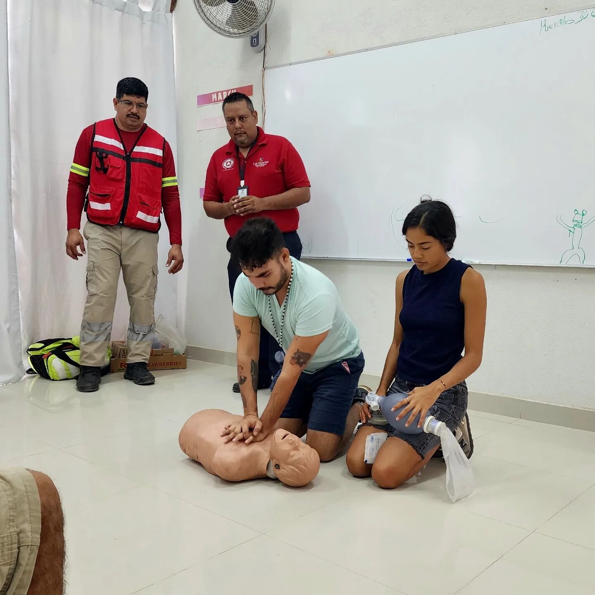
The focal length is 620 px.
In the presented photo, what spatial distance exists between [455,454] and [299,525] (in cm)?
55

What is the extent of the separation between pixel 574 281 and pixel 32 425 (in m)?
2.43

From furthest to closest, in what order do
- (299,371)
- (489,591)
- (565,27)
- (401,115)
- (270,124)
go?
(270,124), (401,115), (565,27), (299,371), (489,591)

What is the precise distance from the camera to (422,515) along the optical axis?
5.93ft

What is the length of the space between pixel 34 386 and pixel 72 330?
0.56 meters

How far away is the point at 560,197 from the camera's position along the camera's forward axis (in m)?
2.72

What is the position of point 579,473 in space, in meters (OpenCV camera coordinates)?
(0.99, 0.62, 2.19)

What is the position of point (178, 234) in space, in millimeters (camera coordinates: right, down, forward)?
(-727, -388, 3799)

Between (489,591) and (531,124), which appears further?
(531,124)

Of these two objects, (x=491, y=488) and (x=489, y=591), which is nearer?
(x=489, y=591)

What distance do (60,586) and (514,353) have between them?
2.50 m

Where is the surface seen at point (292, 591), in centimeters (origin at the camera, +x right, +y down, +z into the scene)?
(-1, 65, 139)

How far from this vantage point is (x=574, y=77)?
265cm

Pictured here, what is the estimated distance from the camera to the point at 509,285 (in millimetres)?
2906

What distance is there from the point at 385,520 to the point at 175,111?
3396 mm

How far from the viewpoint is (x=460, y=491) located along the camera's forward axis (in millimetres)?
1921

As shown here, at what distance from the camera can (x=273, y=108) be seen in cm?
374

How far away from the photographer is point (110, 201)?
3.48 metres

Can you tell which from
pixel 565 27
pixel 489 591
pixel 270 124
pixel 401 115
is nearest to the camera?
pixel 489 591

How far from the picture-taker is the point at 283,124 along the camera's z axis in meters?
3.69

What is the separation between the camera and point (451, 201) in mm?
3035

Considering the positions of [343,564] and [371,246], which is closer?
[343,564]

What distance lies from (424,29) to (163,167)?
65.5 inches
